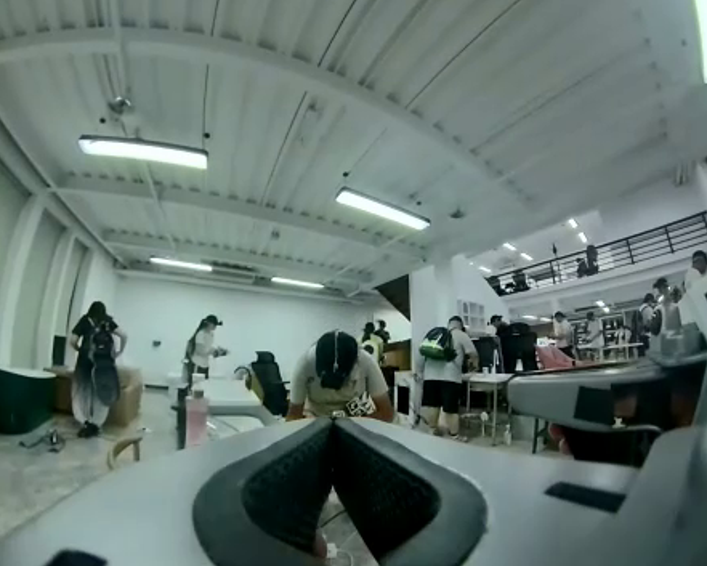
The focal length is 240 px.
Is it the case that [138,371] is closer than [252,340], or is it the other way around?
[138,371]

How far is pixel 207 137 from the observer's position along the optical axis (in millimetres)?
1757

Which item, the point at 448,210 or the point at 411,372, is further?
the point at 411,372

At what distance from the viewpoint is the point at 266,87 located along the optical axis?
1431 mm

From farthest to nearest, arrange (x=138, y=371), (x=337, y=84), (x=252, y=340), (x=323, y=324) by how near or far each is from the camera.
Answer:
1. (x=323, y=324)
2. (x=252, y=340)
3. (x=138, y=371)
4. (x=337, y=84)

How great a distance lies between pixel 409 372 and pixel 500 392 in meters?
1.308

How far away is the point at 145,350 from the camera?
3.626m

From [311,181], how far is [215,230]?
1.901 meters

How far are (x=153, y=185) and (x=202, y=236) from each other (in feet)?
5.444

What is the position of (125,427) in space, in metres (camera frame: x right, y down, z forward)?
(-2.560, 1.629, 1.773)

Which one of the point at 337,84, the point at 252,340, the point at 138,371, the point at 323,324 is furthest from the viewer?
the point at 323,324

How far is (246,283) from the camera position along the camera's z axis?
4486 mm

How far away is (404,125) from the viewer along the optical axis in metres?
1.623

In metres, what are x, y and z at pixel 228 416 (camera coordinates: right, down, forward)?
(-0.619, 0.668, 1.010)

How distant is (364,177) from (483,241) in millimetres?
2397

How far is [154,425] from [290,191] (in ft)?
10.916

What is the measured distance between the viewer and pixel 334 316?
5250mm

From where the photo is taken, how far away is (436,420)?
8.993ft

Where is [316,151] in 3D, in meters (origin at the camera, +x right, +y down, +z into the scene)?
(-0.326, -1.241, 2.109)

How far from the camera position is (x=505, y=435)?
2.270m

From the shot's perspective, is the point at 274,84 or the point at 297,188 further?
the point at 297,188

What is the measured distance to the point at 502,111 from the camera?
1.599 m

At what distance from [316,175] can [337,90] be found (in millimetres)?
1135
